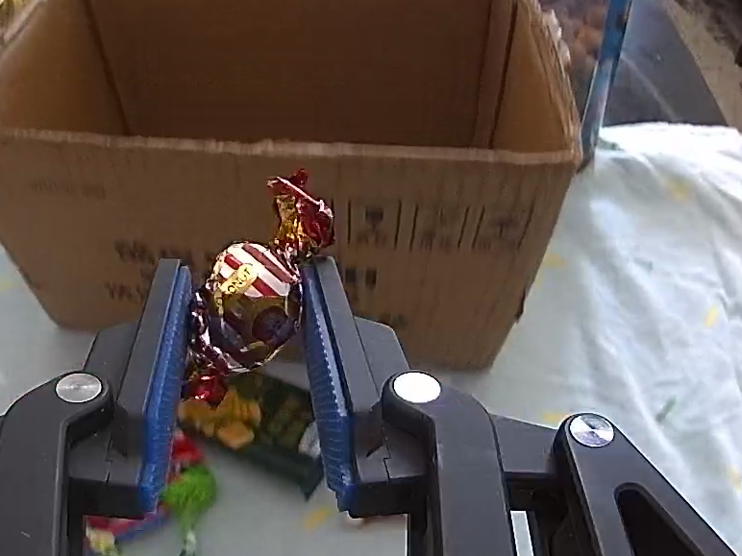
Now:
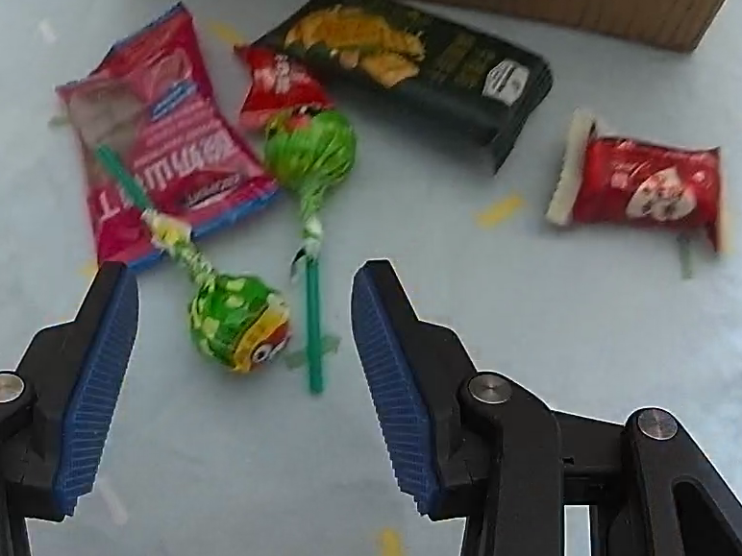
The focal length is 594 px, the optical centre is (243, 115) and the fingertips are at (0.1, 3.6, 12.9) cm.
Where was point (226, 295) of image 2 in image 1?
out of view
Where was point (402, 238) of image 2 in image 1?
[250, 541]
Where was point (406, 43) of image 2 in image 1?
[249, 410]
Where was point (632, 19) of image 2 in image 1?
[431, 356]
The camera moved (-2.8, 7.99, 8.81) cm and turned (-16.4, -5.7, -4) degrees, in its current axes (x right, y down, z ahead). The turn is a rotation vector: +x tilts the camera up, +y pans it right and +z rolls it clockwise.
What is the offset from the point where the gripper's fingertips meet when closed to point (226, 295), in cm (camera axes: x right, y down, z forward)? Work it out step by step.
Same point in image 1: out of view, so can't triangulate
Depth ≈ 13.4 cm
Right of the camera = (x − centre x) × depth ÷ focal length = (226 − 243) × 13.4 ÷ 594 = -0.4 cm
Down from the camera = (y − centre y) × depth ÷ focal length = (295 − 115) × 13.4 ÷ 594 = 4.1 cm
Offset = (right, down, depth) − fingertips = (-0.4, 4.1, 13.4) − (0.1, 3.6, 12.9) = (-0.5, 0.5, 0.5) cm
Is that point where the fingertips would close? yes
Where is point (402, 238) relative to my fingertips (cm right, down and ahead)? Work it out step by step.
Same point in image 1: (250, 541)
Lens distortion: too large to triangulate
Depth ≈ 15.6 cm
Right of the camera ≈ 4.3 cm
Down from the camera ≈ 3.4 cm
Offset = (right, down, depth) − fingertips = (4.3, 3.4, 15.6) − (0.1, 3.6, 12.9) = (4.2, -0.2, 2.7) cm
Is that point where the fingertips would close? no
